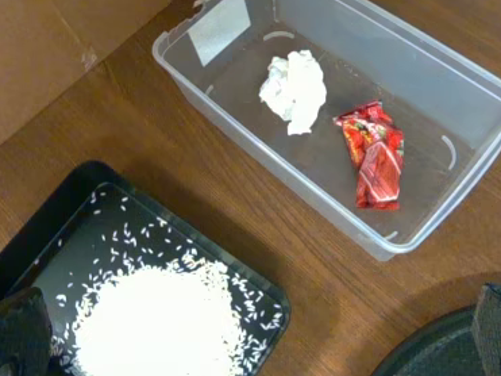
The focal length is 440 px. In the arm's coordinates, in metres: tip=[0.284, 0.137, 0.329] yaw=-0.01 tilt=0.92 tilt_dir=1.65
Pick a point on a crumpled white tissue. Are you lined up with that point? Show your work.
Crumpled white tissue: pixel (293, 88)
Where the gripper would land if it went straight down: (304, 357)
Gap right in the picture: about -0.004 m
Gap up in the picture: about 0.268 m
Picture right, in the arm's axes = (cos(yaw), sin(yaw)) = (cos(-0.01), sin(-0.01)) = (1.000, -0.010)
Picture up, in the arm's axes = (-sin(yaw), cos(yaw)) = (0.010, 1.000)
Move = gap right * picture right + gap up * picture up = -0.004 * (1.000, -0.010) + 0.268 * (0.010, 1.000) = (-0.001, 0.268) m
Target = tip + move = (0.284, 0.137) + (-0.001, 0.268) = (0.283, 0.405) m
Distance to move = sqrt((-0.001)^2 + 0.268^2) = 0.268 m
Lined up (within 0.02 m)? 0.268 >= 0.02, so no
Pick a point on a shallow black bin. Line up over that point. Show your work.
Shallow black bin: pixel (54, 241)
Where the gripper would land if it went straight down: (304, 357)
Gap right in the picture: about -0.258 m
Gap up in the picture: about 0.108 m
Picture right, in the arm's axes = (cos(yaw), sin(yaw)) = (cos(-0.01), sin(-0.01)) = (1.000, -0.010)
Picture up, in the arm's axes = (-sin(yaw), cos(yaw)) = (0.010, 1.000)
Move = gap right * picture right + gap up * picture up = -0.258 * (1.000, -0.010) + 0.108 * (0.010, 1.000) = (-0.257, 0.111) m
Target = tip + move = (0.284, 0.137) + (-0.257, 0.111) = (0.027, 0.248) m
Distance to move = sqrt((-0.257)^2 + 0.111^2) = 0.280 m
Lined up before moving (within 0.02 m)? 0.280 >= 0.02, so no
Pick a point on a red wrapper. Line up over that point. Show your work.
Red wrapper: pixel (374, 153)
Where the gripper would land if it went straight down: (304, 357)
Gap right in the picture: about 0.075 m
Gap up in the picture: about 0.183 m
Picture right, in the arm's axes = (cos(yaw), sin(yaw)) = (cos(-0.01), sin(-0.01)) = (1.000, -0.010)
Picture up, in the arm's axes = (-sin(yaw), cos(yaw)) = (0.010, 1.000)
Move = gap right * picture right + gap up * picture up = 0.075 * (1.000, -0.010) + 0.183 * (0.010, 1.000) = (0.077, 0.182) m
Target = tip + move = (0.284, 0.137) + (0.077, 0.182) = (0.361, 0.319) m
Distance to move = sqrt(0.077^2 + 0.182^2) = 0.198 m
Lined up before moving (within 0.02 m)? 0.198 >= 0.02, so no
